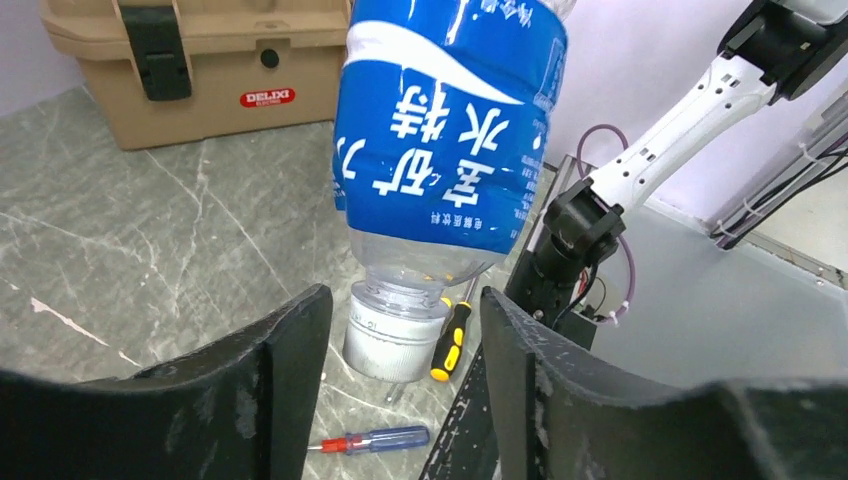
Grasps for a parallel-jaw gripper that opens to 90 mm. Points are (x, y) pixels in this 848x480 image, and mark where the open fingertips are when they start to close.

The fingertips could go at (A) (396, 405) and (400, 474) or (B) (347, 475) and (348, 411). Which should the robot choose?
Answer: A

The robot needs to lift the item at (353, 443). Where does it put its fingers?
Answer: [[362, 416], [394, 471]]

